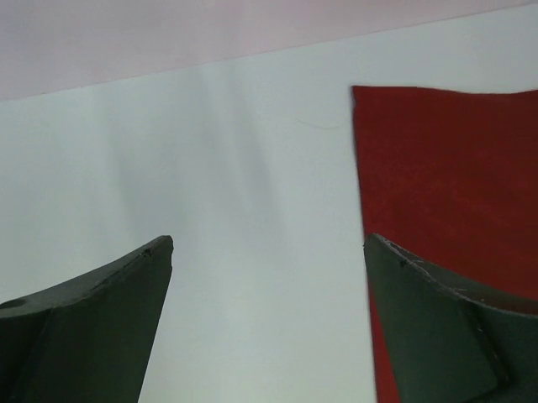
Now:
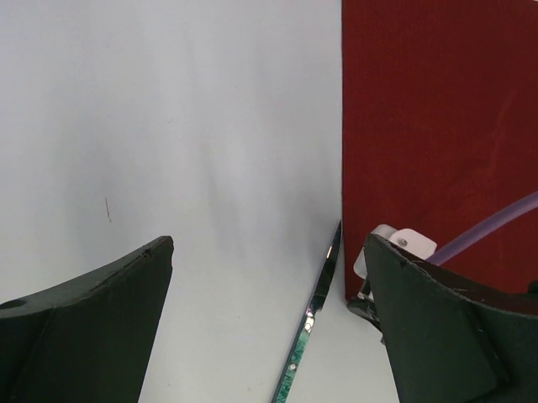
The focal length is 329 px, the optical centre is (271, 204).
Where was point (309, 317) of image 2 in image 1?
out of view
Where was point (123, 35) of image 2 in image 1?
hidden
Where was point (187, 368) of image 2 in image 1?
out of view
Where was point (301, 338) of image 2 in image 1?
out of view
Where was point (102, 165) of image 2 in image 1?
out of view
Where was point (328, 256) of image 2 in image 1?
out of view
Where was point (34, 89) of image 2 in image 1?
hidden
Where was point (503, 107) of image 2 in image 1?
out of view
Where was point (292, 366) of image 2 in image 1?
out of view
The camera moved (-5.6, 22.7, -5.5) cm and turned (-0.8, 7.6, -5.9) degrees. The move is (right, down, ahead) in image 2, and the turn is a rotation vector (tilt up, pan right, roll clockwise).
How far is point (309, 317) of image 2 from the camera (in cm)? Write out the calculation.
Same point in image 1: out of view, so can't triangulate
Depth by eye ≈ 38.2 cm
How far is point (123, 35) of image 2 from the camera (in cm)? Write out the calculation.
Same point in image 1: hidden, so can't triangulate
Depth by eye ≈ 35.6 cm
